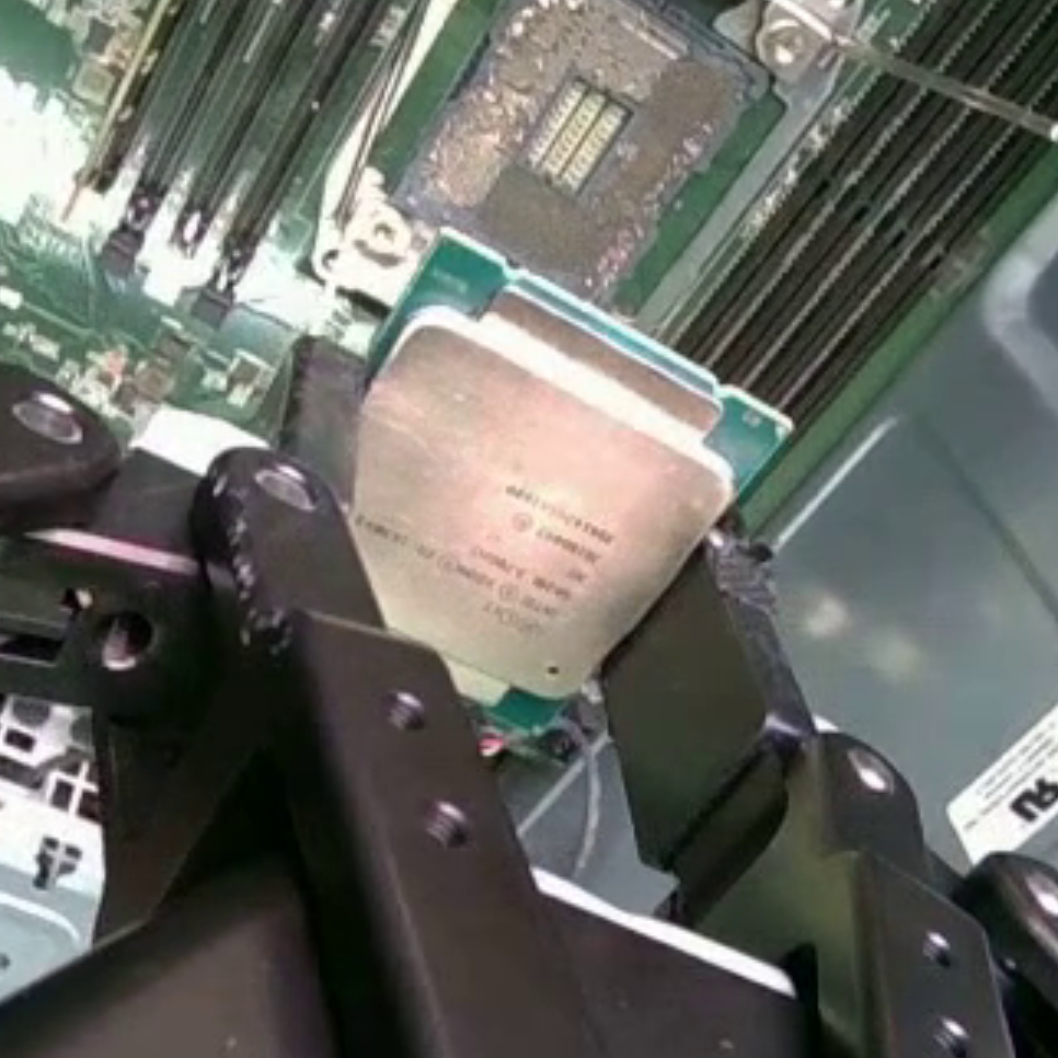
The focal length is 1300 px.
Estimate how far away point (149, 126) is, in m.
0.251
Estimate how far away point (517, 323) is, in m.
0.138
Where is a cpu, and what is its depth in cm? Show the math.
Pixel: (543, 504)
Edges: (362, 400), (672, 580)
Span in the image = sqrt((672 - 362)^2 + (580 - 400)^2) = 358 px
Real span ≈ 4.2 cm
Depth = focal length * real span / span in the image = 1300 * 4.2 / 358 = 15.3 cm
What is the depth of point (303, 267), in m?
0.272
